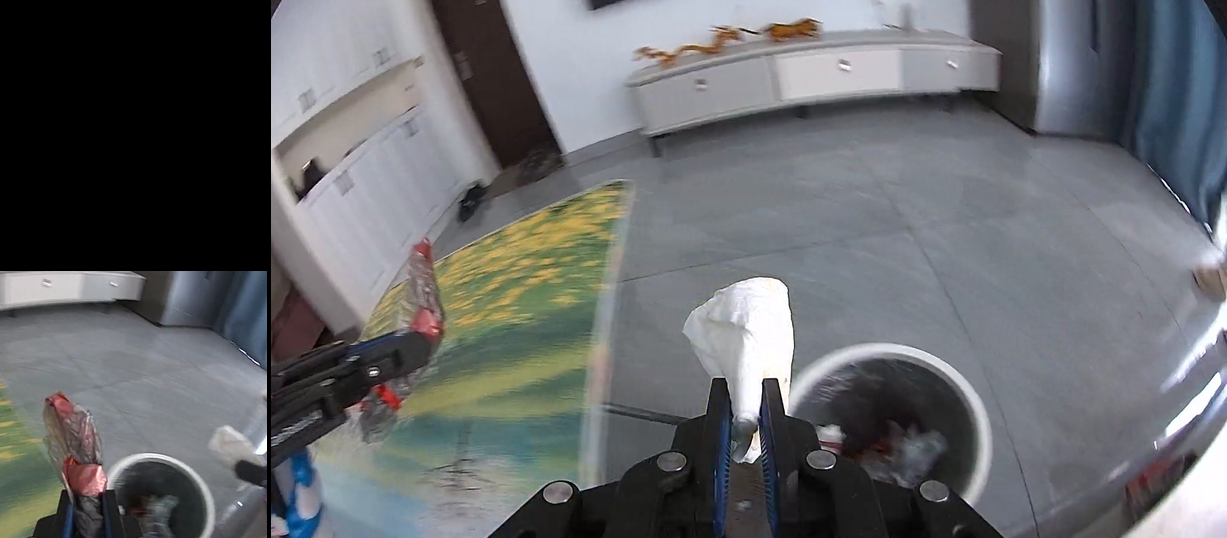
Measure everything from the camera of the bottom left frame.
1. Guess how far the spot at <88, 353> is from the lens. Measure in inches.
54 inches
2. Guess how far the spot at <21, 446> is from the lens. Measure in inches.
9 inches
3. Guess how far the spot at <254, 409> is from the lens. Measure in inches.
57 inches
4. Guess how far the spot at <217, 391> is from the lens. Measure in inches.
57 inches
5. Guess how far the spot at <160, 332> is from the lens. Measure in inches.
76 inches
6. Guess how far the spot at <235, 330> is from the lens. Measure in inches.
89 inches
